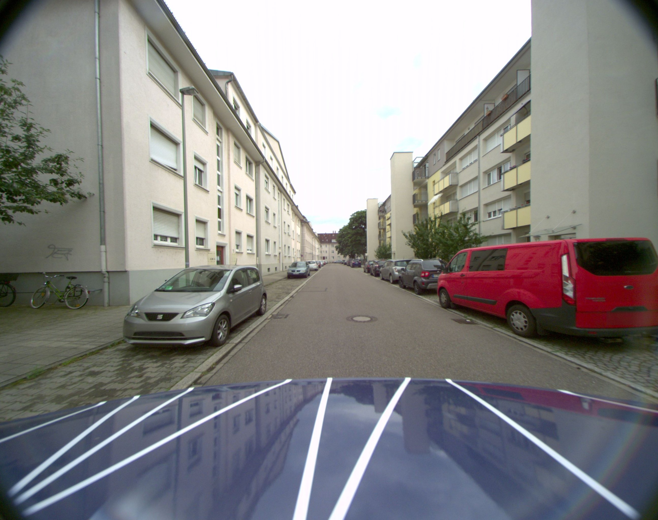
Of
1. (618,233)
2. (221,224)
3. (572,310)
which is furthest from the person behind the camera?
(221,224)

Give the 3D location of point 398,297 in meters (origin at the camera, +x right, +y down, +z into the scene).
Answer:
(3.12, 1.57, 10.52)

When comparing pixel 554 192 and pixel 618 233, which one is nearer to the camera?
pixel 618 233

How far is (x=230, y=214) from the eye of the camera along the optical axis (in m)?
14.9

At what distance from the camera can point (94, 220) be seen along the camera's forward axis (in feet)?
23.5

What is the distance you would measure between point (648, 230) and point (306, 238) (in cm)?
4936

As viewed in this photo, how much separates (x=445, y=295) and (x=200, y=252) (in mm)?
10956

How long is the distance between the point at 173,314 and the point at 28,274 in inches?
298

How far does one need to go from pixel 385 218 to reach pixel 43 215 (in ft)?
183

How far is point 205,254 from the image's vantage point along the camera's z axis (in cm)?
1191

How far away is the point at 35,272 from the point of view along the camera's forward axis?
7.21m

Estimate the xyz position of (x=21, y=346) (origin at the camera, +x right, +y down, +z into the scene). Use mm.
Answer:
(-5840, 1576, 4369)

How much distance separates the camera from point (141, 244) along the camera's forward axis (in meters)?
7.92

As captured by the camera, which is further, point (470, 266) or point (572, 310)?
point (470, 266)

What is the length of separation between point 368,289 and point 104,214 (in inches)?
449

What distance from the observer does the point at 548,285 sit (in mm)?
4121

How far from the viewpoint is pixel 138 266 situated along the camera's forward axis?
7.80m

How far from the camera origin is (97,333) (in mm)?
5132

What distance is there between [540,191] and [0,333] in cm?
1746

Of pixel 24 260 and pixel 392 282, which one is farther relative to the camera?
pixel 392 282

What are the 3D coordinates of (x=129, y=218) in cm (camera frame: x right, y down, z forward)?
(-650, -142, 746)

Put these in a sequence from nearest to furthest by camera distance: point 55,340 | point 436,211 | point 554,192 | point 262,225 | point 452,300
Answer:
point 55,340
point 452,300
point 554,192
point 262,225
point 436,211

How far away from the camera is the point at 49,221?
714 centimetres
